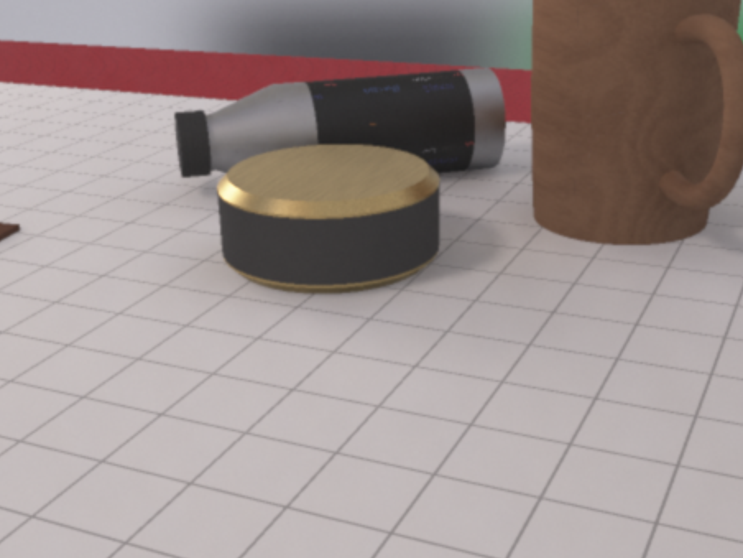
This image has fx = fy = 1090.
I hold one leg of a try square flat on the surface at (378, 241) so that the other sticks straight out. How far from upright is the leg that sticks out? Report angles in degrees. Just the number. 90
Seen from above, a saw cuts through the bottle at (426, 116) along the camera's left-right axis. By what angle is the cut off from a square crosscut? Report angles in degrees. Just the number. 76
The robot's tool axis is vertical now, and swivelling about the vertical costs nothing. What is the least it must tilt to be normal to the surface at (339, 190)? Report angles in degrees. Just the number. 0
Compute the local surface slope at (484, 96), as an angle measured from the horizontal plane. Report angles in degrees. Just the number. 50
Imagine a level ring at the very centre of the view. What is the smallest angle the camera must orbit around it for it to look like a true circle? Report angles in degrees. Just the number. 68
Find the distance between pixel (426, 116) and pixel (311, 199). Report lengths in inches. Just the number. 5.3
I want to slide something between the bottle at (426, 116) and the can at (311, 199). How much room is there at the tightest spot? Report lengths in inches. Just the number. 1.3
